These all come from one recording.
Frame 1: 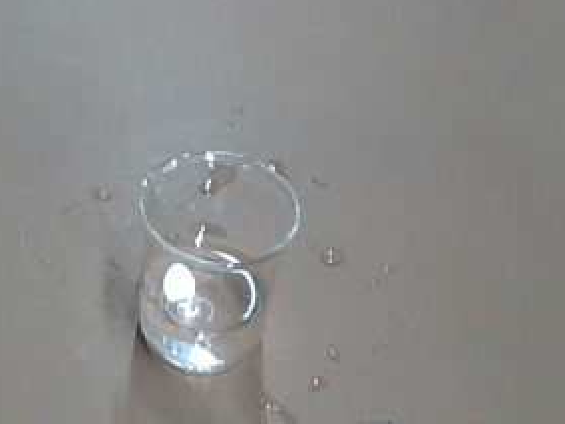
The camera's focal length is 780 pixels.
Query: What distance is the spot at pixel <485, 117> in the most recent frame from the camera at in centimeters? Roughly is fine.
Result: 40 cm.
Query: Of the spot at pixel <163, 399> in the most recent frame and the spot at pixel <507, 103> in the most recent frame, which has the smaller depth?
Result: The spot at pixel <163, 399> in the most recent frame is the nearer one.
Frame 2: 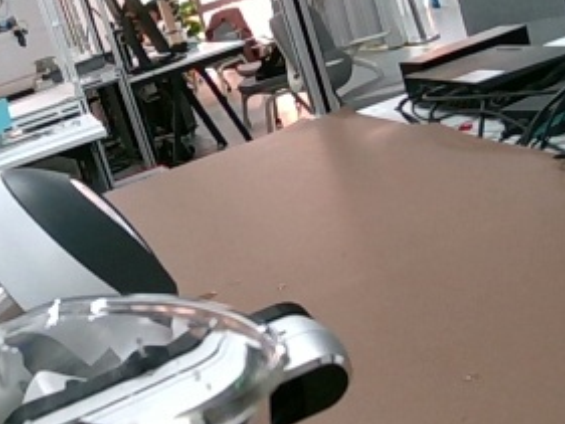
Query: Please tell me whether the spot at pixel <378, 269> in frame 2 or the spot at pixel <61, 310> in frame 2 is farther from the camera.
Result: I think the spot at pixel <378, 269> in frame 2.
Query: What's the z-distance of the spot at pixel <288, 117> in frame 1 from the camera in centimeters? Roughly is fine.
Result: Depth: 37 cm.
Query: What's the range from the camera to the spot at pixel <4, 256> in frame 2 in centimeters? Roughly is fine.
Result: About 29 cm.
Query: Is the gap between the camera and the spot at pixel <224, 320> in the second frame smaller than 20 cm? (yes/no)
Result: Yes.
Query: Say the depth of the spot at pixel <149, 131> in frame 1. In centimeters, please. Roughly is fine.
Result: 35 cm.
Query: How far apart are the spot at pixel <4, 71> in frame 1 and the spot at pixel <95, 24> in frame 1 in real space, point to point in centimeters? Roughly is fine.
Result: About 6 cm apart.
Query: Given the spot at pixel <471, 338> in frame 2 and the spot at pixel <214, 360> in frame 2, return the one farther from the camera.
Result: The spot at pixel <471, 338> in frame 2, I'd say.
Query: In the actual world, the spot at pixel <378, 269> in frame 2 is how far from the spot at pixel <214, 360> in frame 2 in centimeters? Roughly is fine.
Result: Approximately 61 cm.
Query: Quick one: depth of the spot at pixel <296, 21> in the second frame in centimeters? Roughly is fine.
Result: Looks like 141 cm.
